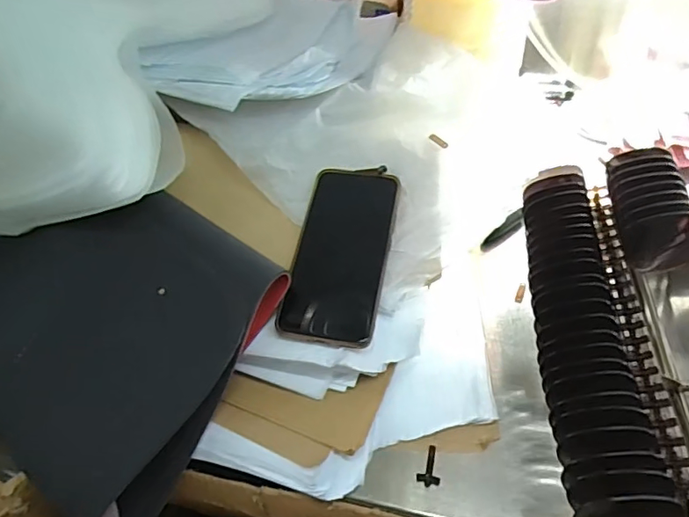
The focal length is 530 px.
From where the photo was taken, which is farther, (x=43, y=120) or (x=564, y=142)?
(x=564, y=142)

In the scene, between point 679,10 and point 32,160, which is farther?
point 679,10

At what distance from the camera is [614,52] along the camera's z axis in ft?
2.412

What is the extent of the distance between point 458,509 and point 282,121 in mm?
353

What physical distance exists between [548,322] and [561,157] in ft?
1.081

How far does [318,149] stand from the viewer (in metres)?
0.495

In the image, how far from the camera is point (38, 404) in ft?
1.362

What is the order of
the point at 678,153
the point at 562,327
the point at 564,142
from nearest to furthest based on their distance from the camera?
1. the point at 562,327
2. the point at 678,153
3. the point at 564,142

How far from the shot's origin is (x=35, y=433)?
1.368ft

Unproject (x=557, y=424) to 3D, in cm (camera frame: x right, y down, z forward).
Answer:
(13.2, 10.3, 33.1)

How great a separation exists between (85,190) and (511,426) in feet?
1.401

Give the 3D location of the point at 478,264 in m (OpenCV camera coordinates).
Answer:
(0.140, 0.006, 0.559)

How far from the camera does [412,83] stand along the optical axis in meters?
0.515

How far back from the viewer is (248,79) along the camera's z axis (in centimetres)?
51.0

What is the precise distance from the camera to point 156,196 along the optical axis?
1.504 ft

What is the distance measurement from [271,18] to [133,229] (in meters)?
0.327

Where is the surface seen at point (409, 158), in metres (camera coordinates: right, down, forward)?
(0.059, -0.091, 0.487)

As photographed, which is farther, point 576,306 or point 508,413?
point 508,413

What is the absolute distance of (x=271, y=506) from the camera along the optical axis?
0.406 metres

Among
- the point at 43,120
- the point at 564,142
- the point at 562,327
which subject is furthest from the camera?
the point at 564,142

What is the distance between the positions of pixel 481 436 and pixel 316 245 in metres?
0.200

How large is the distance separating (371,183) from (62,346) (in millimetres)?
288

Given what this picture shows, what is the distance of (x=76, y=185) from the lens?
0.452 m
